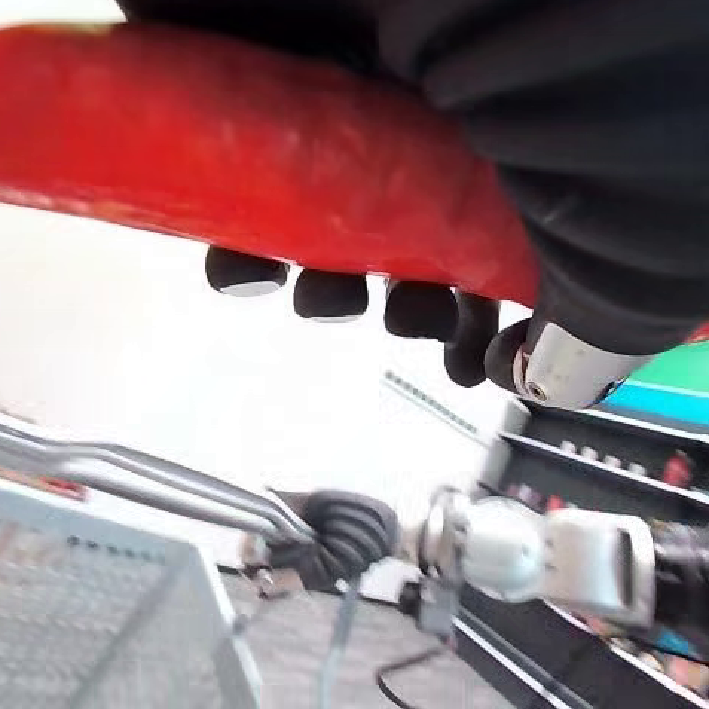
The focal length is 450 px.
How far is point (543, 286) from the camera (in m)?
0.092
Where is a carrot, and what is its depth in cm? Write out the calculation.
Position in the image: (228, 143)
Edges: (204, 241), (247, 43)
Size in pixels = sqrt((247 - 204)^2 + (241 - 43)^2) = 203 px
True size ≈ 3.8 cm
Depth = focal length * true size / size in pixels = 450 * 3.8 / 203 = 8.4 cm
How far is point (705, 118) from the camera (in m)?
0.046
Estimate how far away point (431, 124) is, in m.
0.081
